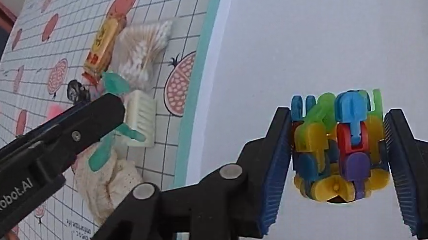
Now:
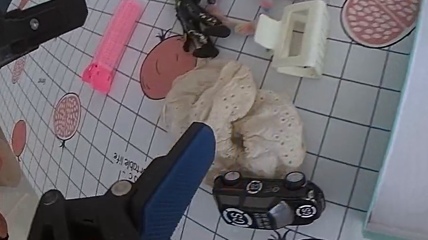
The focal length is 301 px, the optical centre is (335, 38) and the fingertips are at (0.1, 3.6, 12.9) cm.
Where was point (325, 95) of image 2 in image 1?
[158, 157]
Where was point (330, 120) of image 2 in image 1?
[162, 175]
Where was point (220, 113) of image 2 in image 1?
[94, 180]
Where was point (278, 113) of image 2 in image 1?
[124, 175]
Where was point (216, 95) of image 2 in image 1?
[91, 168]
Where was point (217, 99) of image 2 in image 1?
[90, 172]
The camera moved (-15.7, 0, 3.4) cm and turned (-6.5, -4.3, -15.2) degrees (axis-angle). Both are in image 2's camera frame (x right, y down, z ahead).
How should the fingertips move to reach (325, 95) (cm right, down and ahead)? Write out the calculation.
Match in image 1: (158, 157)
Lens distortion: too large to triangulate
Estimated depth ≈ 21.4 cm
Right of the camera = (x − centre x) × depth ÷ focal length = (325 − 335) × 21.4 ÷ 301 = -0.7 cm
Down from the camera = (y − centre y) × depth ÷ focal length = (95 − 38) × 21.4 ÷ 301 = 4.1 cm
Offset = (right, down, depth) − fingertips = (-0.7, 4.1, 21.4) − (0.1, 3.6, 12.9) = (-0.8, 0.5, 8.5) cm
Would closing now pinch that exact spot? no
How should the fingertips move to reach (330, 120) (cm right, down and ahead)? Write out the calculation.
Match in image 1: (162, 175)
Lens distortion: too large to triangulate
Estimated depth ≈ 20.6 cm
Right of the camera ≈ -0.3 cm
Down from the camera ≈ 5.8 cm
Offset = (right, down, depth) − fingertips = (-0.3, 5.8, 20.6) − (0.1, 3.6, 12.9) = (-0.4, 2.2, 7.7) cm
Would closing now pinch that exact spot? no
